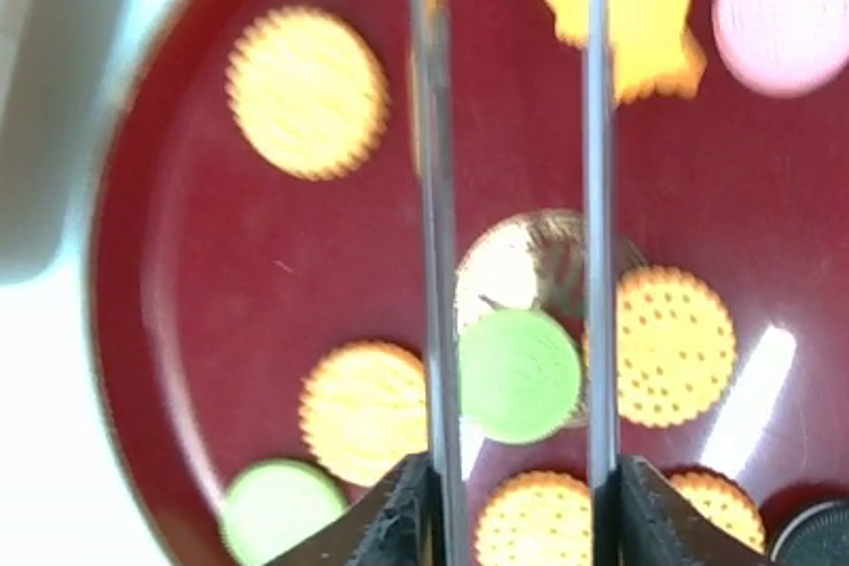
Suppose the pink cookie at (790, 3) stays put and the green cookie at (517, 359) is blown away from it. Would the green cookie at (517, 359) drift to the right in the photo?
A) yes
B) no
B
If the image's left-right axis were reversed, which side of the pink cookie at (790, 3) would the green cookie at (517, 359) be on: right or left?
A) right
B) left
A
